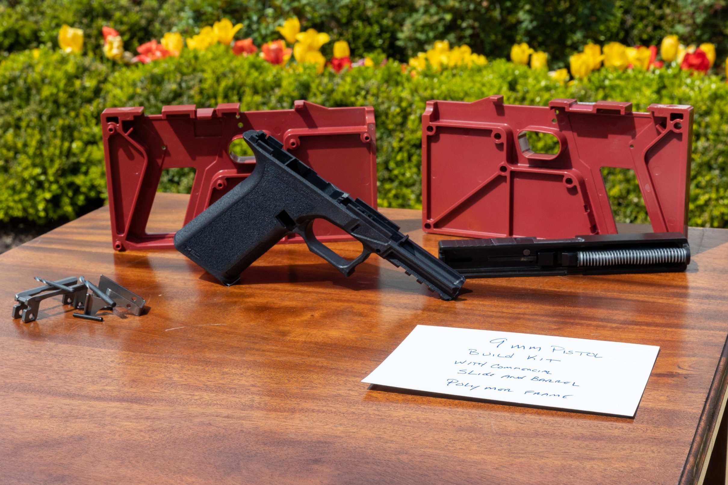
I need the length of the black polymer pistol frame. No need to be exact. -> 0.18 m
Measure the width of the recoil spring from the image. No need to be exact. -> 0.01 m
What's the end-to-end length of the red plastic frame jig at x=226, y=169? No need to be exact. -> 0.20 m
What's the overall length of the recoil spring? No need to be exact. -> 0.08 m
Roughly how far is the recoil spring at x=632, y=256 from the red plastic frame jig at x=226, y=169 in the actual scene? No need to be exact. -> 0.31 m
